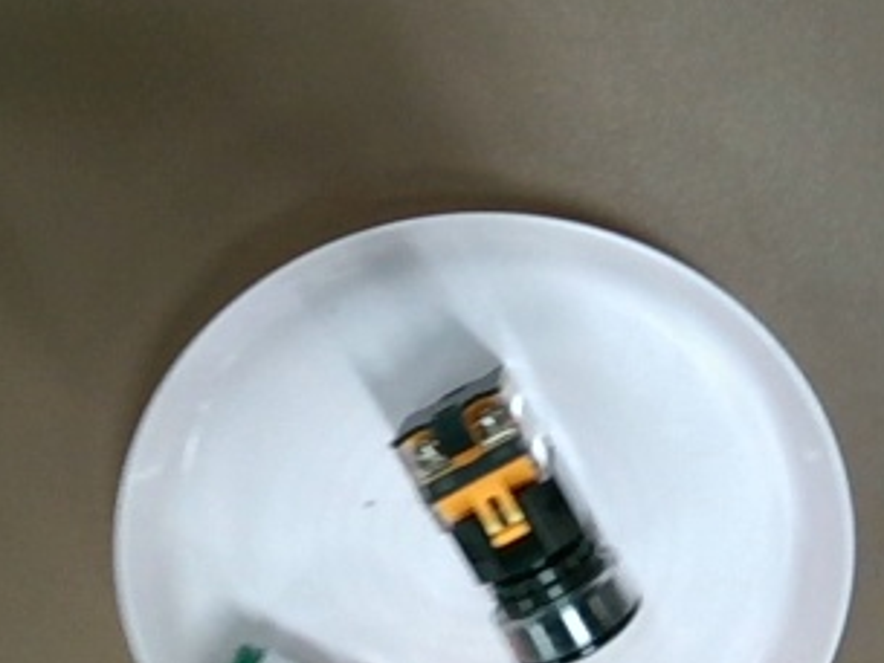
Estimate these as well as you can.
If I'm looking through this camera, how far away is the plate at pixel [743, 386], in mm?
approx. 281 mm
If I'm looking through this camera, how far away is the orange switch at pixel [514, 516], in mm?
approx. 257 mm
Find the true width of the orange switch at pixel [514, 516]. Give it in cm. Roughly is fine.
approx. 3 cm
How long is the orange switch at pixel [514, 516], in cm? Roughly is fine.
approx. 7 cm
